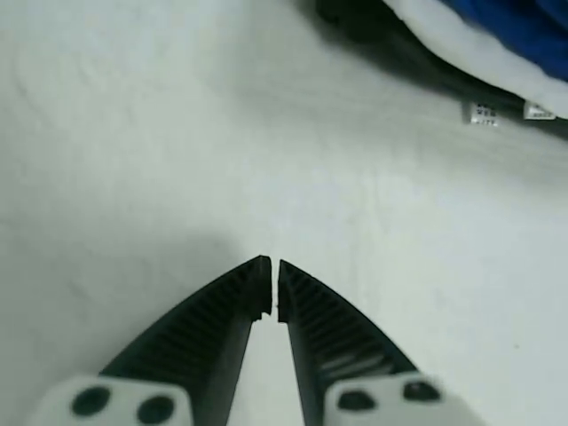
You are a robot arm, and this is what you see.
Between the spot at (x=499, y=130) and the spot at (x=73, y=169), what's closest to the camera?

the spot at (x=73, y=169)

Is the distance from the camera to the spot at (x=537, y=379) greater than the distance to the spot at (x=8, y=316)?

yes

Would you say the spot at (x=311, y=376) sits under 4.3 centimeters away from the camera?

no

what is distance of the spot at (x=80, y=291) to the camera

12.8 centimeters

